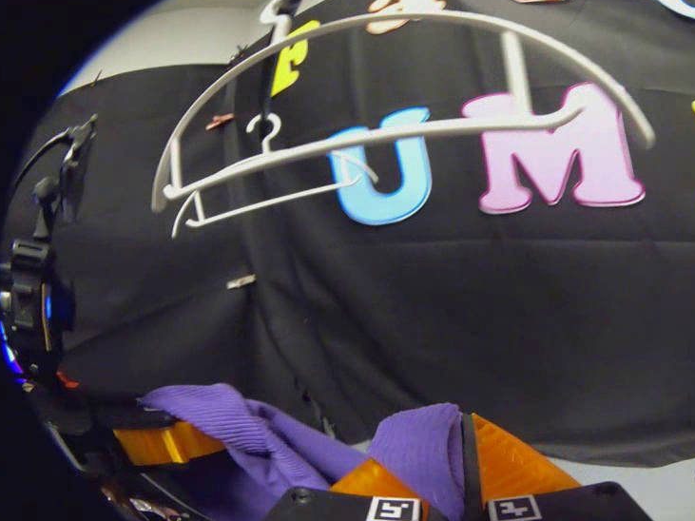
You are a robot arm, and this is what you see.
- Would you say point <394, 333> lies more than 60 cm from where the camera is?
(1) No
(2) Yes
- (2)
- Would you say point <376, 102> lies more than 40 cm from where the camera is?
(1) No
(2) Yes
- (2)
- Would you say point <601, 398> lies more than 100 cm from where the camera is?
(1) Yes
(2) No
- (2)
